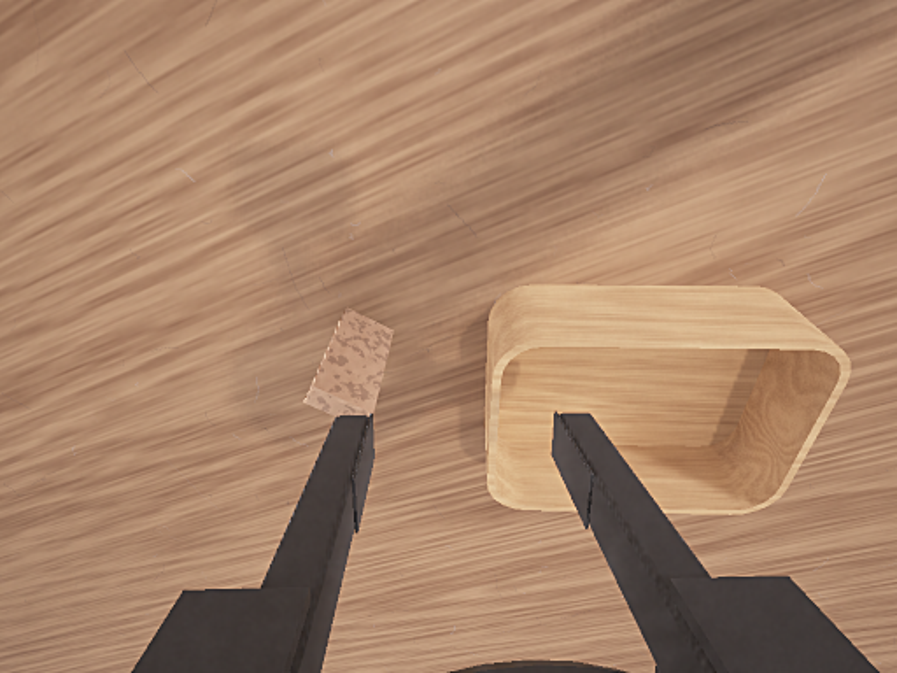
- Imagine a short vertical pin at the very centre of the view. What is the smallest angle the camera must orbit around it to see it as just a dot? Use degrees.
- roughly 33 deg
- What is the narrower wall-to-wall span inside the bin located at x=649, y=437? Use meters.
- roughly 0.084 m
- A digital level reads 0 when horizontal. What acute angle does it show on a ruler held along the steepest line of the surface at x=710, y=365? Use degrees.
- roughly 0 deg
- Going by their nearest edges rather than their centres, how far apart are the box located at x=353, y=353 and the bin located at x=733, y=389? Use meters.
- roughly 0.041 m
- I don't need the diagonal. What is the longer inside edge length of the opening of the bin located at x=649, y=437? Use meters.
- roughly 0.118 m
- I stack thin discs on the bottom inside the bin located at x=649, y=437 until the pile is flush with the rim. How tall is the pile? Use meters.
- roughly 0.037 m
